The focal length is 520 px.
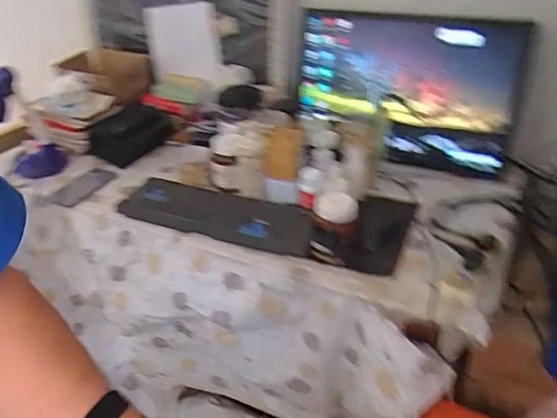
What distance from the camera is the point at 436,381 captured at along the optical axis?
0.819 meters

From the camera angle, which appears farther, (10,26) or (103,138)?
(10,26)

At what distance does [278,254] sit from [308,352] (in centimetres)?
19.6

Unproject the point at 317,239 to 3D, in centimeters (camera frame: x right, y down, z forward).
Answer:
(7.0, 5.6, 94.8)

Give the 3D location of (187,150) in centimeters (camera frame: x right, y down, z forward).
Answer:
(-22.8, -14.5, 127.6)

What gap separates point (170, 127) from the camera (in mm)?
1384

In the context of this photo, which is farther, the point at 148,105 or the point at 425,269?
the point at 148,105

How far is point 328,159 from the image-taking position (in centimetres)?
112.8

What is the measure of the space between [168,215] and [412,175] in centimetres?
60.1

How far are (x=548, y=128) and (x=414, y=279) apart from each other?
0.366 metres

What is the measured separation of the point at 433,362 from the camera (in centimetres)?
82.5

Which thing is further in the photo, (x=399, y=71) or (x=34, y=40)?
(x=34, y=40)

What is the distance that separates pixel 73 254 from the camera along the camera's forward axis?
113.9 centimetres

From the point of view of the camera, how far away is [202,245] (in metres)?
0.999

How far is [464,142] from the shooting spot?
122.7 centimetres

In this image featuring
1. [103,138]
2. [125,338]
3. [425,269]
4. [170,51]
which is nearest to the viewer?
[425,269]

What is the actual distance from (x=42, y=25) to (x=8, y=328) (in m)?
1.399

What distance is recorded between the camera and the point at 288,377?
1.030m

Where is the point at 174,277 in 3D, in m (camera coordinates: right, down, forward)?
(-0.203, 0.133, 1.003)

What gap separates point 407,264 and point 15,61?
51.58 inches

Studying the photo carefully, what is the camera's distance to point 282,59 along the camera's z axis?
1.335 meters

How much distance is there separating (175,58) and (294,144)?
59.6 cm

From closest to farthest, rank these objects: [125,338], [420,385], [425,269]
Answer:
[420,385] < [425,269] < [125,338]
